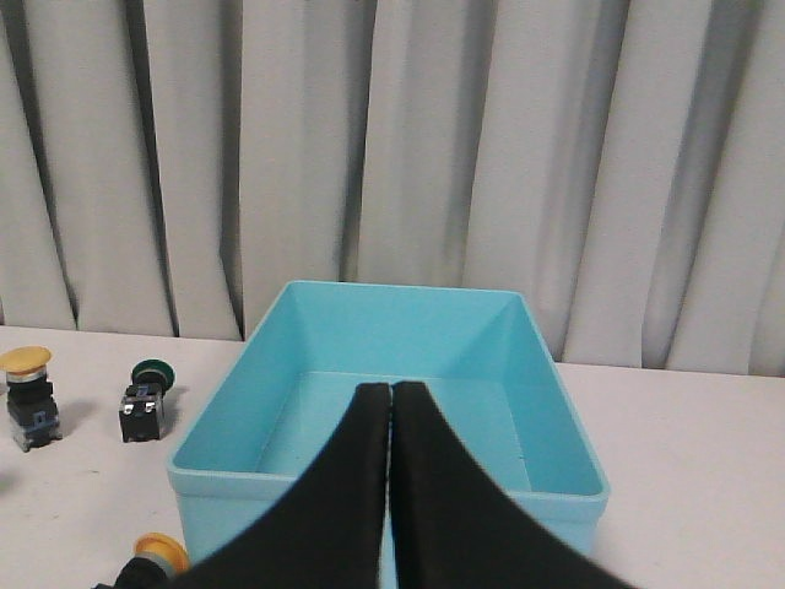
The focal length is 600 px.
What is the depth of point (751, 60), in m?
0.547
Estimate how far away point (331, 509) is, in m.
0.071
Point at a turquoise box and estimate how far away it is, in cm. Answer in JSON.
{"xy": [234, 460], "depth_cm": 43.7}
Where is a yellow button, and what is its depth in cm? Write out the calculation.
Position in the image: (27, 393)
Endpoints: (24, 348), (36, 446)
Apparent size = √((36 - 24)² + (446 - 348)²) = 99 px
Real size ≈ 8.2 cm
Distance = focal length · real size / apparent size = 600 · 8.2 / 99 = 49.7 cm
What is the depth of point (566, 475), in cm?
39.3
